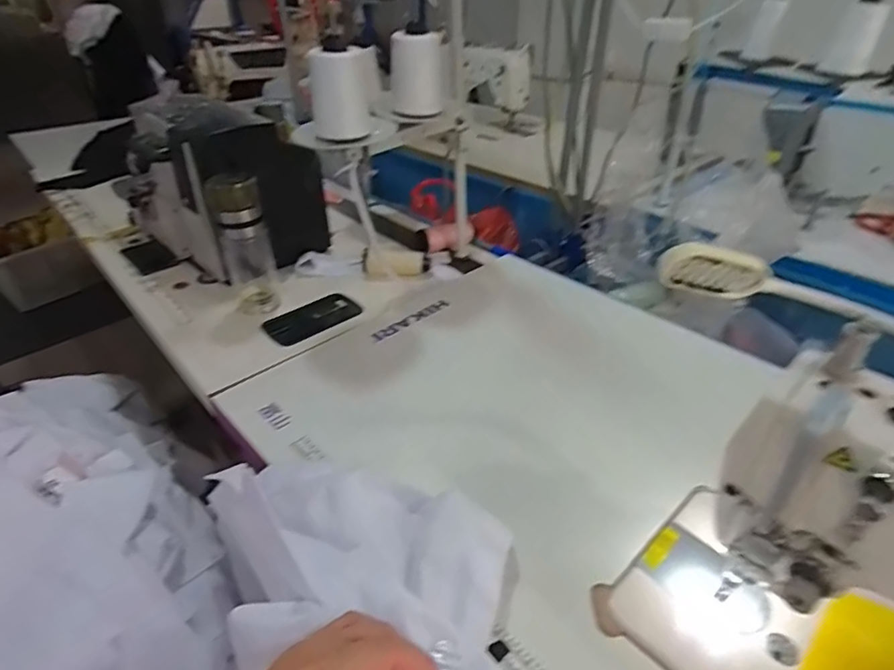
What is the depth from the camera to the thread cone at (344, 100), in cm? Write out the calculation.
Edge pixels: (334, 51), (344, 142)
Real size across the view ≈ 11.3 cm
Size in the image = sqrt((344 - 334)^2 + (142 - 51)^2) = 92 px
Focal length ≈ 530 px
Depth = focal length * real size / size in the image = 530 * 11.3 / 92 = 65.1 cm
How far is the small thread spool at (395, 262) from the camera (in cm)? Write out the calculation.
Edge pixels: (363, 264), (427, 264)
Real size across the view ≈ 10.8 cm
Size in the image = 427 - 363 = 64 px
Depth = focal length * real size / size in the image = 530 * 10.8 / 64 = 89.4 cm
